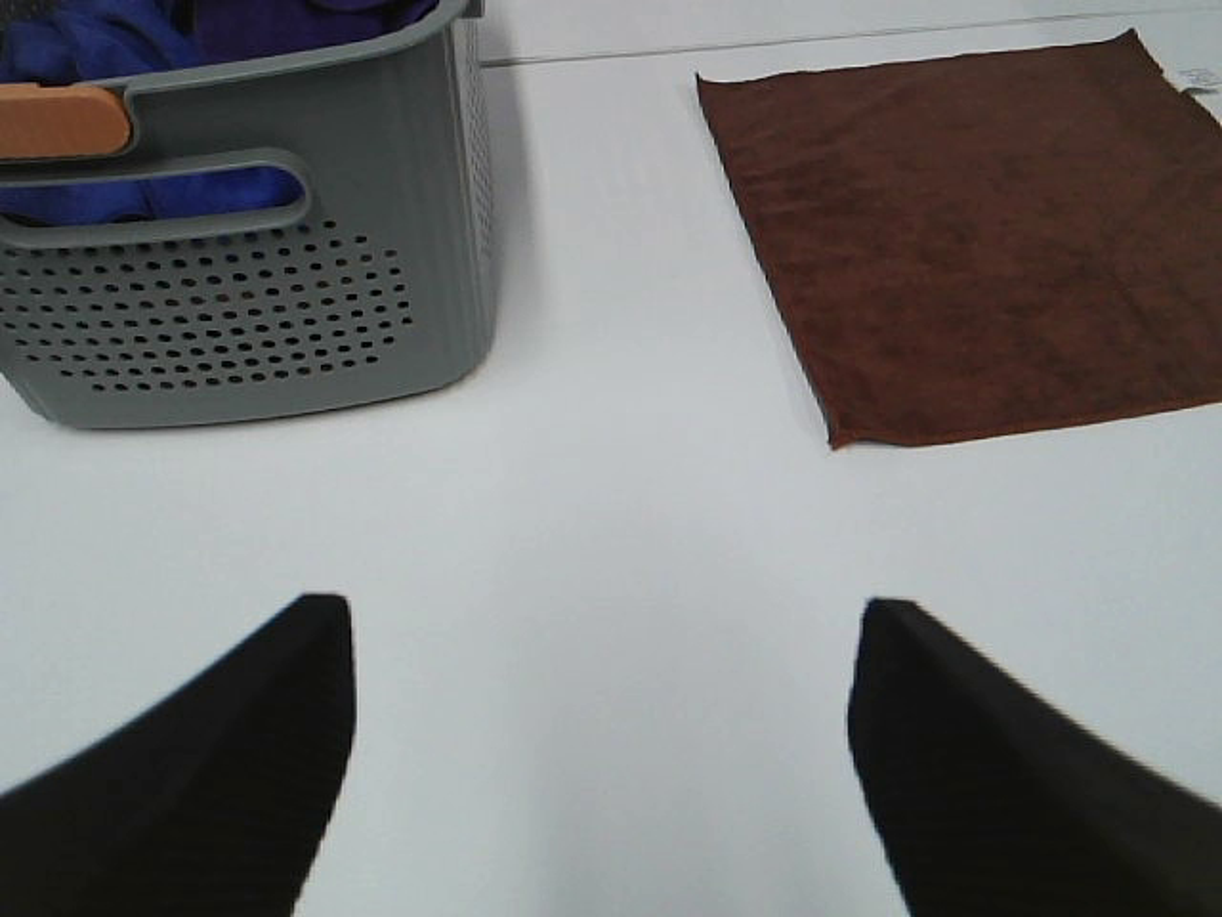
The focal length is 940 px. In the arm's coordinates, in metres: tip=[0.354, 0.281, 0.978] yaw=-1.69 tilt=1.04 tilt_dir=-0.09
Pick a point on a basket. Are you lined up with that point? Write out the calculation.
Basket: at (249, 249)
Spot straight below the gripper: below the image
Error right in the image ≈ -0.146 m
Error up in the image ≈ 0.237 m
Image right, in the arm's axes = (cos(yaw), sin(yaw)) = (cos(-1.69), sin(-1.69)) = (-0.119, -0.993)
Image up, in the arm's axes = (-sin(yaw), cos(yaw)) = (0.993, -0.119)
Move = error right * image right + error up * image up = -0.146 * (-0.119, -0.993) + 0.237 * (0.993, -0.119) = (0.253, 0.117) m
New position = tip + move = (0.354, 0.281) + (0.253, 0.117) = (0.607, 0.398) m
Distance to move = sqrt(0.253^2 + 0.117^2) = 0.279 m
Lined up (within 0.02 m)? 0.279 >= 0.02, so no
